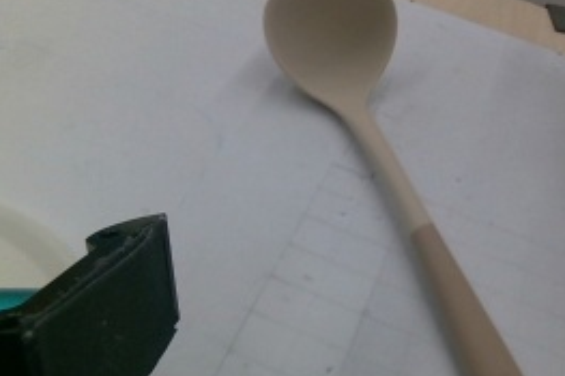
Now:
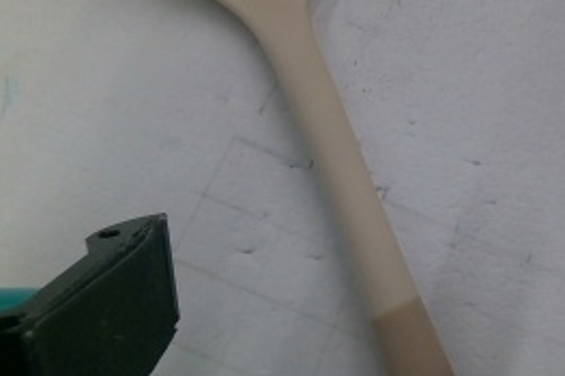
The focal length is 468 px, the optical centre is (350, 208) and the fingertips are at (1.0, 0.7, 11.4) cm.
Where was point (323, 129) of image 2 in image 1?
[378, 161]
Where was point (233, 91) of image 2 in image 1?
[329, 145]
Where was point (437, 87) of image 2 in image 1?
[435, 145]
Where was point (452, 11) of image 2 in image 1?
[440, 111]
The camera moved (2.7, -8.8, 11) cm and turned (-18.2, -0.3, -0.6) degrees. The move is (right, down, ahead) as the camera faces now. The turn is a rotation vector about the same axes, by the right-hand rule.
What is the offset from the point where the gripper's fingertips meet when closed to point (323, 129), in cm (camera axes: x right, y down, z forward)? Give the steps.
In image 1: (378, 161)
Lens distortion: small
With the camera's turn undone = (378, 161) rotated by (18.2, 0.3, 0.6) degrees = (384, 1)
Shift in y = 1 - 129 = -128 px
Pixels from centre = 1 - 208 = -207 px
Depth = (focal length · move down - pixels from centre · move ahead) / shift = (468 · (-8.8) - (-207) · 11) / (-128) = (-4118.4 - (-2277)) / (-128) = -1841.4 / (-128) = 14.4 cm
Right of the camera = (x - centre x) · depth / focal length = (323 - 350) · 14.4 / 468 = -0.8 cm
Down from the camera = (y - centre y) · depth / focal length = (129 - 208) · 14.4 / 468 = -2.4 cm
Offset = (right, down, depth) - fingertips = (-0.8, -2.4, 14.4) - (1.0, 0.7, 11.4) = (-1.8, -3.1, 3.0) cm
Is that point where the fingertips would close? no
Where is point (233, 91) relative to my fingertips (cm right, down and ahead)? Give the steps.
In image 1: (329, 145)
Lens distortion: small
With the camera's turn undone = (329, 145) rotated by (18.2, 0.3, 0.6) degrees = (331, -19)
Shift in y = -19 - 91 = -110 px
Pixels from centre = -19 - 208 = -227 px
Depth = (focal length · move down - pixels from centre · move ahead) / shift = (468 · (-8.8) - (-227) · 11) / (-110) = (-4118.4 - (-2497)) / (-110) = -1621.4 / (-110) = 14.7 cm
Right of the camera = (x - centre x) · depth / focal length = (233 - 350) · 14.7 / 468 = -3.7 cm
Down from the camera = (y - centre y) · depth / focal length = (91 - 208) · 14.7 / 468 = -3.7 cm
Offset = (right, down, depth) - fingertips = (-3.7, -3.7, 14.7) - (1.0, 0.7, 11.4) = (-4.7, -4.4, 3.3) cm
Is that point where the fingertips would close? no
